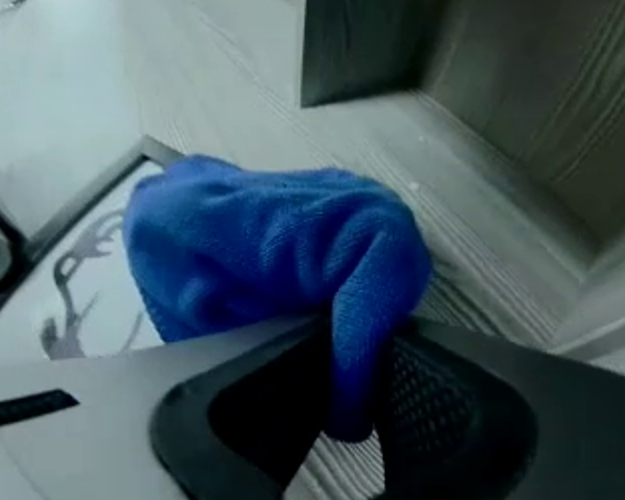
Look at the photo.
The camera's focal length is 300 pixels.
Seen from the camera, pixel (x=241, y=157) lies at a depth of 20.4 cm.
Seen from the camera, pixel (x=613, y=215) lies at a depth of 16.6 cm.
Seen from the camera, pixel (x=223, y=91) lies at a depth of 23.9 cm.
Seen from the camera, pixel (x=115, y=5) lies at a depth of 34.0 cm.
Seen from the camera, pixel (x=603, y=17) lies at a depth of 9.8 cm.
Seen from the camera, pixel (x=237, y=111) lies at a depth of 22.8 cm.
